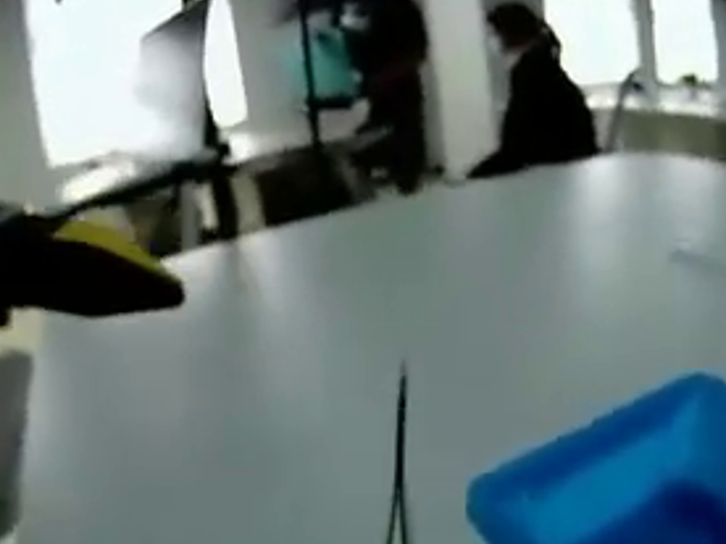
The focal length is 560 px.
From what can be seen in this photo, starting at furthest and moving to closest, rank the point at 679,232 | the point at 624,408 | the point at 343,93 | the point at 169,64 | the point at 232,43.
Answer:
the point at 232,43 → the point at 343,93 → the point at 169,64 → the point at 679,232 → the point at 624,408

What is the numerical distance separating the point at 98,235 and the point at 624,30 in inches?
230.73

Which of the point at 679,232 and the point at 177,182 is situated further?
the point at 177,182

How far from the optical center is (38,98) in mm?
3426

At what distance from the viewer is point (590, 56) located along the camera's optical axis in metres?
4.698

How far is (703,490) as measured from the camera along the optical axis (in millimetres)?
188

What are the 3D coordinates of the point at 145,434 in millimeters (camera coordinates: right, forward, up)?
(-134, 313, -97)

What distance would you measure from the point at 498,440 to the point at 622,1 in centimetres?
583.1

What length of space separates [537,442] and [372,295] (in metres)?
0.244

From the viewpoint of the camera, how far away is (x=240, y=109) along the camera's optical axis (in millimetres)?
4062

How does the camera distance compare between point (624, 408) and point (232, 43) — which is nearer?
point (624, 408)

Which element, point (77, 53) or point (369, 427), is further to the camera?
point (77, 53)

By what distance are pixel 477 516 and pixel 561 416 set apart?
144 mm

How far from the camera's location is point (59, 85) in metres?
3.470

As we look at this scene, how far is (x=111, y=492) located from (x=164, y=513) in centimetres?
4.2

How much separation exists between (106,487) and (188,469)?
1.92 inches

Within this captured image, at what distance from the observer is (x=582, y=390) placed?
0.296 m

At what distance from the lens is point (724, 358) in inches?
11.79

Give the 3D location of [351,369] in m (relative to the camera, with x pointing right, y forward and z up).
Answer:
(-0.008, 0.360, -0.064)

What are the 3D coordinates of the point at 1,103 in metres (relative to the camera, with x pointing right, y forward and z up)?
(-2.622, 3.311, 1.287)

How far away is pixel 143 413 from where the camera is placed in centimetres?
33.6

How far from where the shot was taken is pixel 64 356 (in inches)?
17.67

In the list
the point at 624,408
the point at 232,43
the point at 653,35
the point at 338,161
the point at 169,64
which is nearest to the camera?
the point at 624,408
